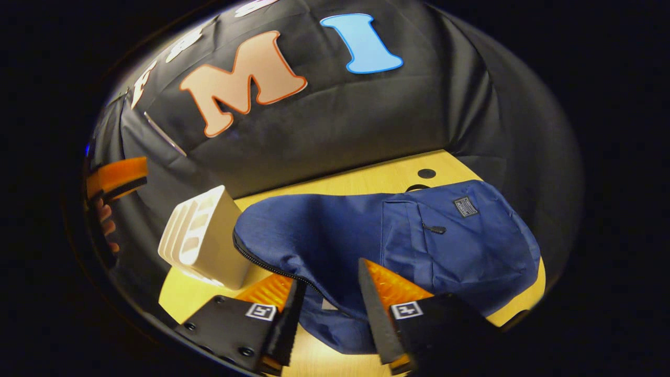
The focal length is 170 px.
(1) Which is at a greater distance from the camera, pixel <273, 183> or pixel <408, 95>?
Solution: I'd go with pixel <273, 183>.
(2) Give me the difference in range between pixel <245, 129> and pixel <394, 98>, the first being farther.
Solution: About 7.3 cm further away.
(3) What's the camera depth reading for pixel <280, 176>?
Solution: About 55.5 cm.
